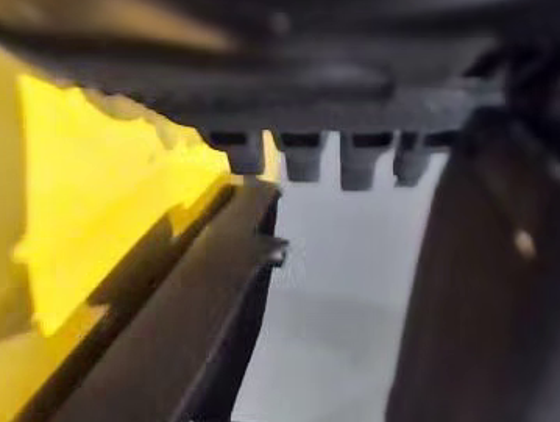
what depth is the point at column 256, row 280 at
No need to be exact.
about 7 in
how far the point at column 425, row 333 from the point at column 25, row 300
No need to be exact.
about 5 in
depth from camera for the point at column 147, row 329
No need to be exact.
about 6 in
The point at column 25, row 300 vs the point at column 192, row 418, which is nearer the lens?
the point at column 192, row 418
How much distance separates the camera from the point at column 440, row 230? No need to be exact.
about 2 in
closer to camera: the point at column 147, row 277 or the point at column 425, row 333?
the point at column 425, row 333
